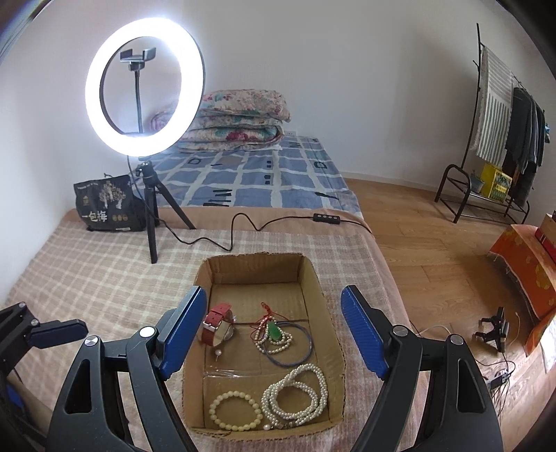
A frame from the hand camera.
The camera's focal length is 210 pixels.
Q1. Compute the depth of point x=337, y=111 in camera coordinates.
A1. That's 129.2 cm.

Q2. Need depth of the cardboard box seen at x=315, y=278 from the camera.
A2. It's roughly 29.7 cm from the lens.

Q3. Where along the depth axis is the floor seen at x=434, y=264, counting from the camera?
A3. 84.2 cm.

